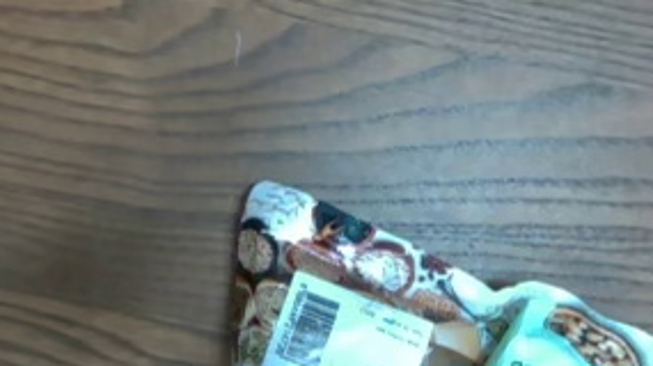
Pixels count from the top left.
Give me the depth of the spot at pixel (8, 312). Tell me briefly.
I'd say 26.7 centimetres.
Give me the depth of the spot at pixel (353, 72). Tell me briefly.
I'd say 28.4 centimetres.
Give me the depth of the spot at pixel (17, 289). Tell me briefly.
I'd say 26.8 centimetres.
Give me the depth of the spot at pixel (349, 225). Tell me briefly.
I'd say 25.8 centimetres.
Give me the depth of the spot at pixel (273, 158). Tell me briefly.
I'd say 27.9 centimetres.
Give me the depth of the spot at pixel (241, 115). Tell me briefly.
I'd say 28.0 centimetres.
